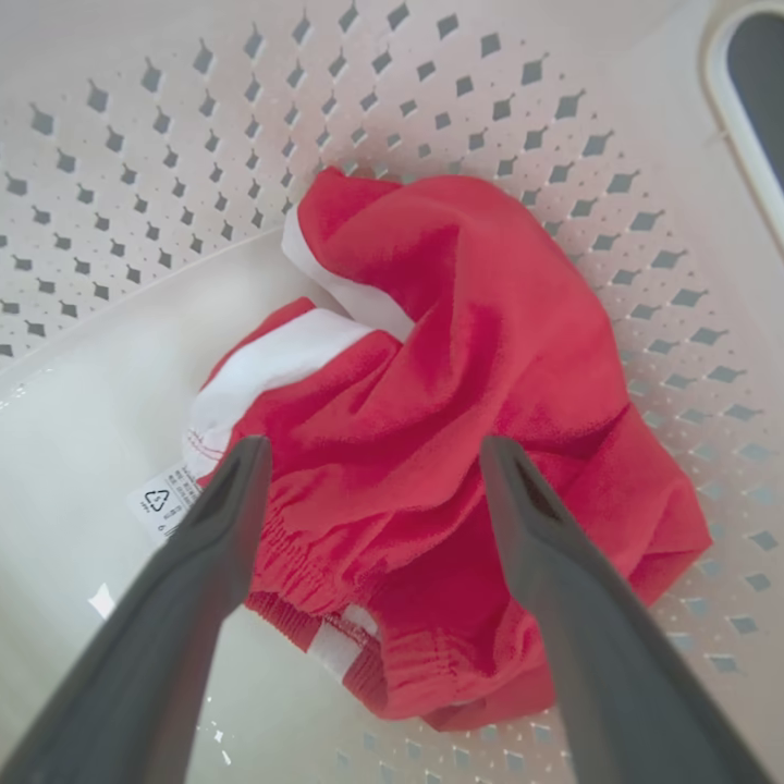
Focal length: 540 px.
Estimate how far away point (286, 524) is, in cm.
13.9
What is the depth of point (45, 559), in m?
0.187
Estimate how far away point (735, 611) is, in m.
0.151
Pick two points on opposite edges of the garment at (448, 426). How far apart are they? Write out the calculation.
Physical span ≈ 13.9 cm
Opposite edges: (262, 615), (587, 287)
Span in the image = √((587 − 262)² + (615 − 287)²) = 462 px
